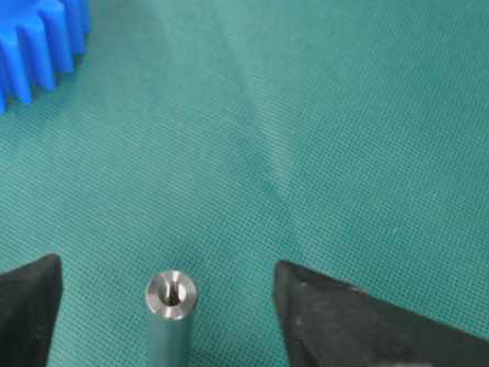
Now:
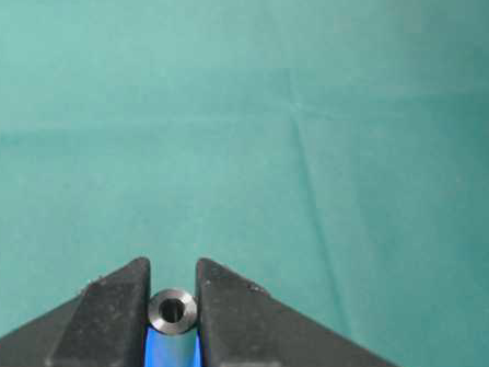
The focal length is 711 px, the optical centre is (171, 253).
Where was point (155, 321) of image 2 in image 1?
moved
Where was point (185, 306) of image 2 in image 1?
moved
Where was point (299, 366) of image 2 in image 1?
on the gripper
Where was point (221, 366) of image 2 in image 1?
on the gripper
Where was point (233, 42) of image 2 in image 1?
out of view
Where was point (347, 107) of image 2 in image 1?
out of view
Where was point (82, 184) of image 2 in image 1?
out of view
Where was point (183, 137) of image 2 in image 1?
out of view
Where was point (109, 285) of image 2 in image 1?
on the gripper
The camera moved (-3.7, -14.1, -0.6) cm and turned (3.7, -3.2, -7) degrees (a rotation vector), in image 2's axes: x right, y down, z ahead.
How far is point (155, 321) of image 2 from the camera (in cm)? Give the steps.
In image 1: it moved, so can't triangulate
Depth by eye ≈ 15.1 cm
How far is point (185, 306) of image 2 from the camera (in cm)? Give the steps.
In image 1: it moved, so can't triangulate
Depth by eye ≈ 15.3 cm
